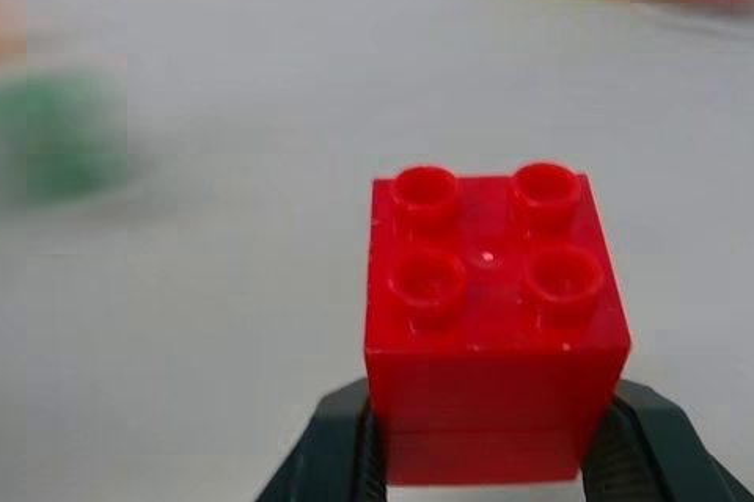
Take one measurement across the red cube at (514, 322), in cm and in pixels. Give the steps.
Real size ≈ 3.1 cm
Edge pixels: (366, 327), (626, 320)
Apparent size = √((626 - 366)² + (327 - 320)²) = 260 px
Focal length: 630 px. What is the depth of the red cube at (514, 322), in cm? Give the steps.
Depth = focal length × real size / apparent size = 630 × 3.1 / 260 = 7.5 cm
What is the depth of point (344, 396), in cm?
8.7
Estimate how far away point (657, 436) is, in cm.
7.3
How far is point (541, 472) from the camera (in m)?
0.093
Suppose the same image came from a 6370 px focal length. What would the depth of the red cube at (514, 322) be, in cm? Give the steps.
Depth = focal length × real size / apparent size = 6370 × 3.1 / 260 = 76.0 cm
